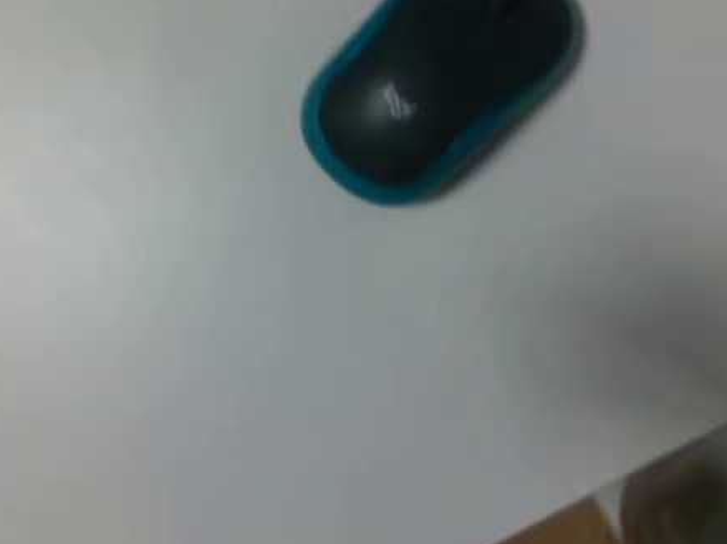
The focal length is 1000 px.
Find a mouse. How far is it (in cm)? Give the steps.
Location: (472, 37)
Endpoints: (376, 8), (501, 133)
Apparent size = √((501 - 376)² + (133 - 8)²) = 177 px
Actual size ≈ 5.6 cm
Distance from the camera = focal length × actual size / apparent size = 1000 × 5.6 / 177 = 31.6 cm
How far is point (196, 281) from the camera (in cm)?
35.0
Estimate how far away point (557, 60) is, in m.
0.318
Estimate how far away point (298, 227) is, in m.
0.346
